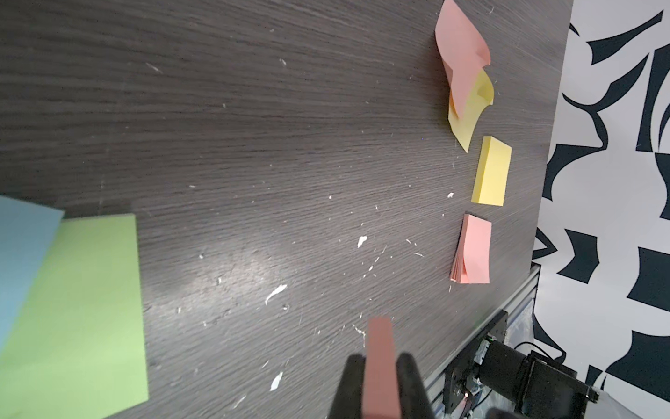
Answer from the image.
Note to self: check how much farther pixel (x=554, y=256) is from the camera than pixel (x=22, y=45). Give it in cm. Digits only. 54.2
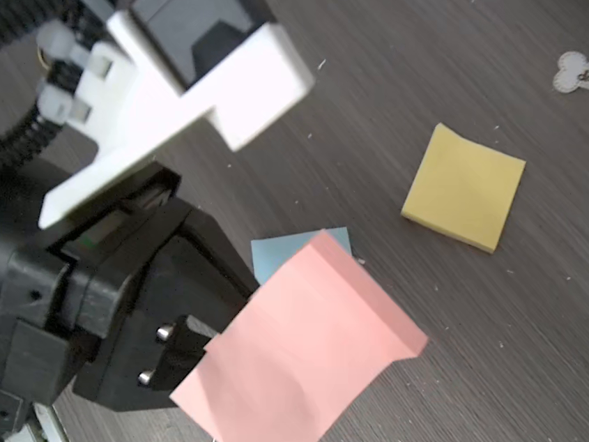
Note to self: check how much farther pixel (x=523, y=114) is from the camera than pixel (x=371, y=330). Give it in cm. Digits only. 23.7
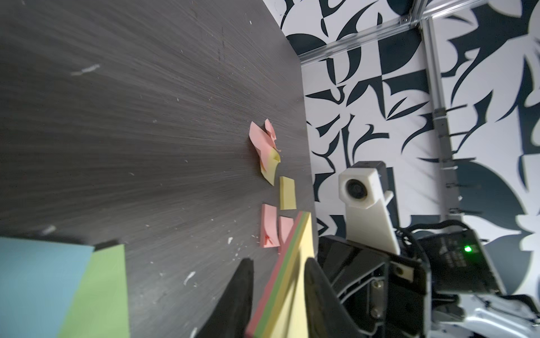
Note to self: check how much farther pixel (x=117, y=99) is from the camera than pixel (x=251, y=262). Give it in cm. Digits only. 7.9
